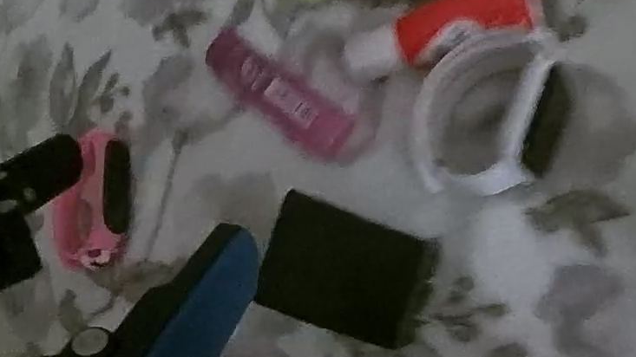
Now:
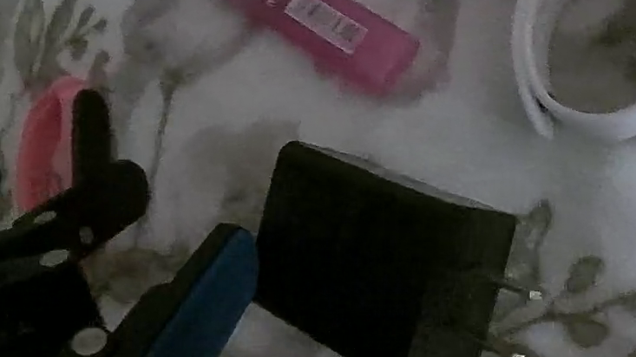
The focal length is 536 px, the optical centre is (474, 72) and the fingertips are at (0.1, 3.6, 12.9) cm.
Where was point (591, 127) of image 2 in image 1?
[466, 185]
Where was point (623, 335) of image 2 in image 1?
[489, 335]
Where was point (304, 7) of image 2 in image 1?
[277, 92]
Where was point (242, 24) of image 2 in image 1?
[233, 101]
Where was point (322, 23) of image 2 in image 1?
[289, 105]
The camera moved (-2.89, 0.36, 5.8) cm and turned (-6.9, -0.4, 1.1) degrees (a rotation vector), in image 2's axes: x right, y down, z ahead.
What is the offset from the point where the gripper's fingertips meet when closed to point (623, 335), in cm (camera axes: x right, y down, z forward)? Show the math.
Same point in image 1: (489, 335)
Lens distortion: too large to triangulate
Depth by eye ≈ 11.8 cm
Right of the camera ≈ 3.7 cm
Down from the camera ≈ 6.6 cm
From the fingertips = (right, down, depth) - fingertips = (3.7, 6.6, 11.8) - (0.1, 3.6, 12.9) = (3.6, 3.0, -1.1) cm
Between the fingers? no
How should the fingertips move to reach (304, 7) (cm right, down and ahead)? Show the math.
Same point in image 1: (277, 92)
Lens distortion: too large to triangulate
Depth by eye ≈ 14.5 cm
Right of the camera ≈ -4.8 cm
Down from the camera ≈ -1.8 cm
From the fingertips = (right, down, depth) - fingertips = (-4.8, -1.8, 14.5) - (0.1, 3.6, 12.9) = (-4.9, -5.4, 1.6) cm
Between the fingers? no
